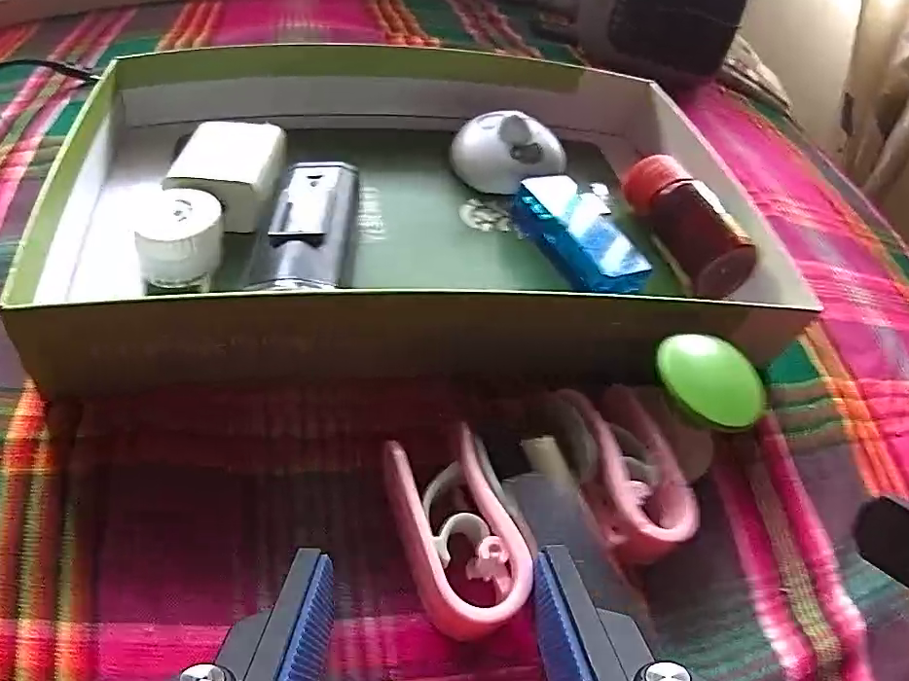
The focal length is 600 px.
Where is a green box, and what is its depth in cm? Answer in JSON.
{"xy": [447, 295], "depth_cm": 13.4}
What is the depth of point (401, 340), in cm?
14.5
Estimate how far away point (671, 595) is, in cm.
14.0
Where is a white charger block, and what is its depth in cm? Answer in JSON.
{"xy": [225, 160], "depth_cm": 17.2}
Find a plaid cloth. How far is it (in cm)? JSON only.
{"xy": [149, 515], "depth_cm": 12.7}
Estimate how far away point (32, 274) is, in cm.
12.6
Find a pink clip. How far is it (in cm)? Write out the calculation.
Location: (501, 555)
Endpoints: (405, 548), (511, 517)
Apparent size = sqrt((511 - 405)^2 + (548 - 517)^2) = 110 px
Real size: about 2.3 cm
Distance = focal length * real size / apparent size = 600 * 2.3 / 110 = 12.5 cm
